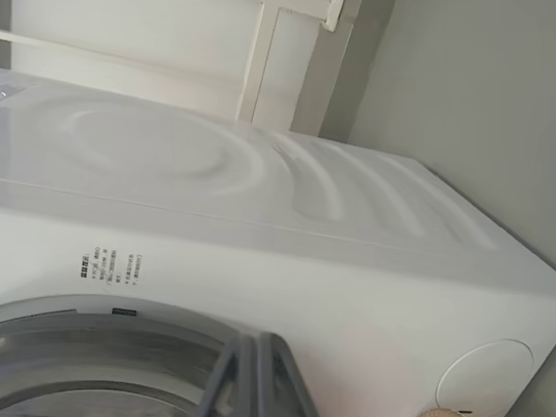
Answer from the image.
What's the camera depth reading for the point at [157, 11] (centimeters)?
104.5 centimetres.

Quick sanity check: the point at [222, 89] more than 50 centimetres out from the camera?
Yes.

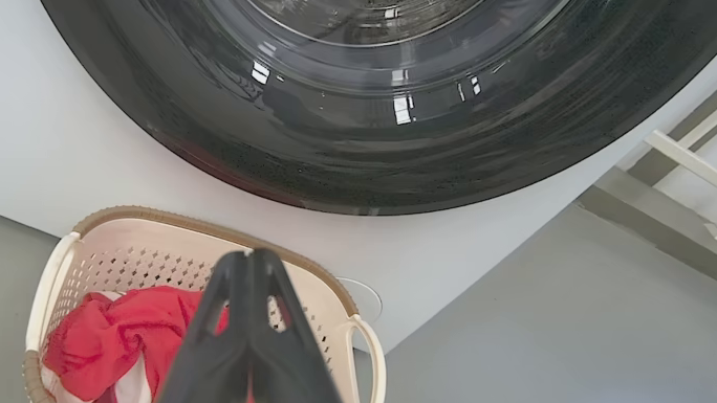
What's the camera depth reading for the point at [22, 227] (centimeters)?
49.0 centimetres.

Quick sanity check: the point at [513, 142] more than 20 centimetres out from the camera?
Yes.

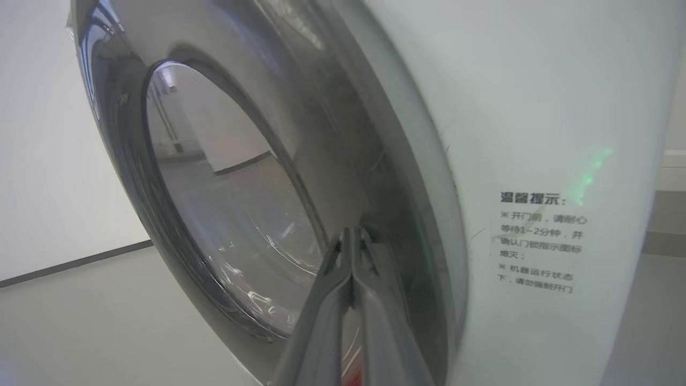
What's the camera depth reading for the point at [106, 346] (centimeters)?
73.5 centimetres.

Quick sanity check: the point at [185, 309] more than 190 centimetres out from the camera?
No.

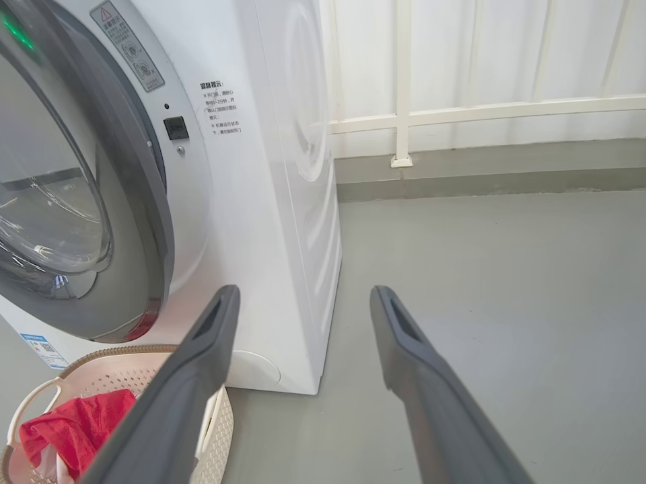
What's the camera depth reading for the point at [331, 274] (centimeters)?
63.3 centimetres.

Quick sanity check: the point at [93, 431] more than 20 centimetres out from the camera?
Yes.

